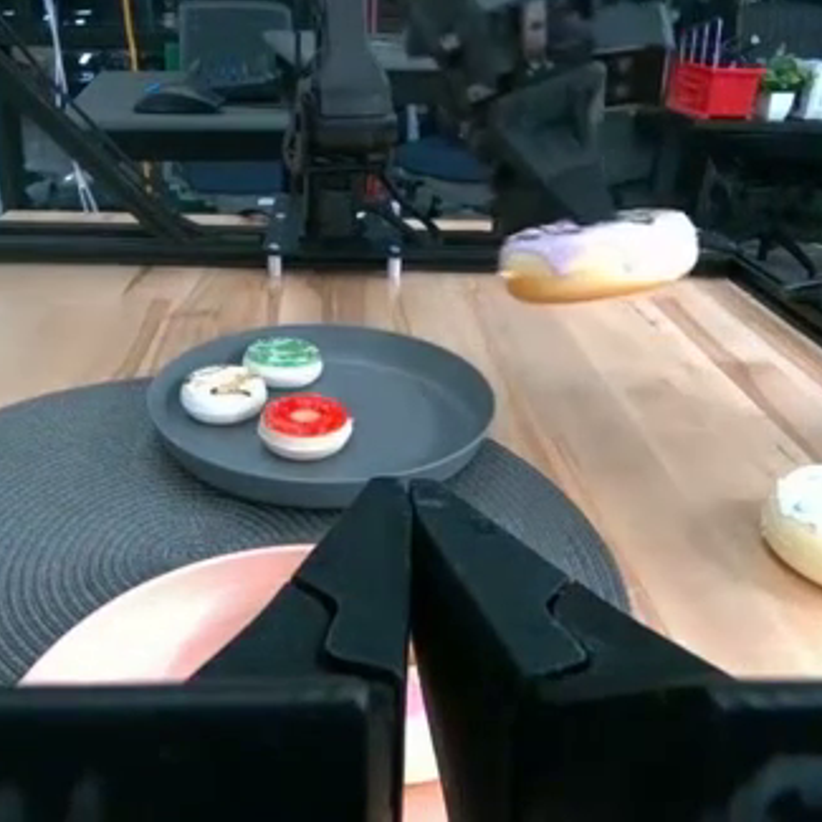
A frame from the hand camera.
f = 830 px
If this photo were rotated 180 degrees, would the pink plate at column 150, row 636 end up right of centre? yes
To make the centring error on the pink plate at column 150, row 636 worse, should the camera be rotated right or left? right
